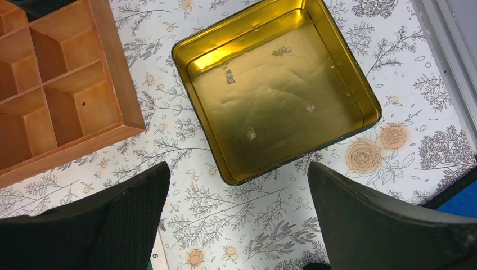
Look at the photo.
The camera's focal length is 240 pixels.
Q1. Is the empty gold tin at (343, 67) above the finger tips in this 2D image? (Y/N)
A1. Y.

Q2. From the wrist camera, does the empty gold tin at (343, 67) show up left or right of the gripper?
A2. Right.

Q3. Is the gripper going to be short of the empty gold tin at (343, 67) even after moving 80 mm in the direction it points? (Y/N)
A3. Y.

